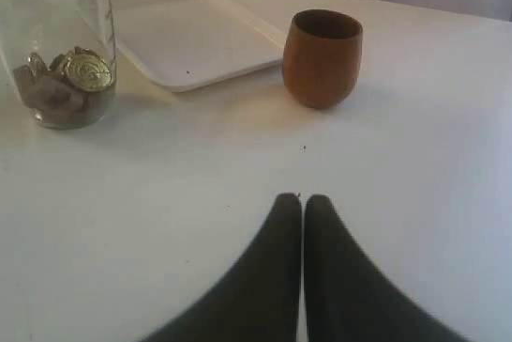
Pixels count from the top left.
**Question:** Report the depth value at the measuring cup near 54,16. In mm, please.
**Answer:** 321 millimeters

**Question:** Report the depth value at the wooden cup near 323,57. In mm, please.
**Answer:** 401 millimeters

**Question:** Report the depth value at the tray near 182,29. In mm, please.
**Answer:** 548 millimeters

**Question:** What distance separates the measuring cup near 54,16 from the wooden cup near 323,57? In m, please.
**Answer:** 0.206 meters

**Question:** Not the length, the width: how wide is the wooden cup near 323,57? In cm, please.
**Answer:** 7.2 centimeters

